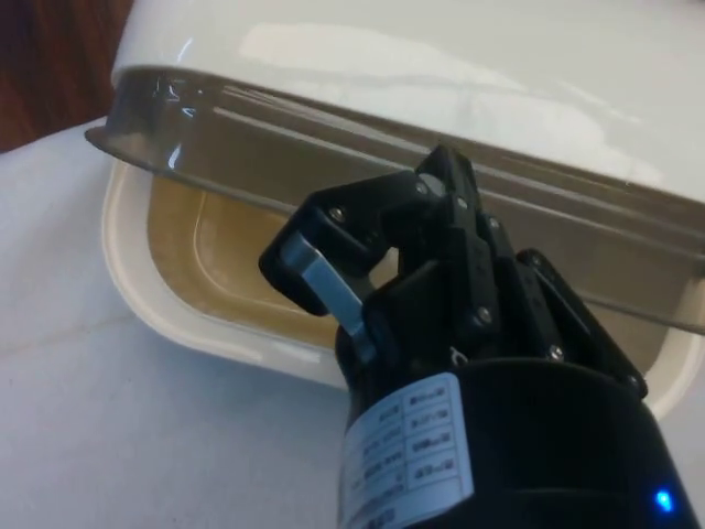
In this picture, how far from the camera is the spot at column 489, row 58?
0.276 m
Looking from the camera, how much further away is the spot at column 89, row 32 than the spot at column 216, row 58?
0.250 m
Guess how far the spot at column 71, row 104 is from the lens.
0.515 m
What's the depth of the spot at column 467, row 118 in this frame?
0.274 m
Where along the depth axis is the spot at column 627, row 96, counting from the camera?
0.280 m
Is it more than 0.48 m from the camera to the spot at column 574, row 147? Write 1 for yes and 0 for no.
0
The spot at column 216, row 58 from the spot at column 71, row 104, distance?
0.296 m
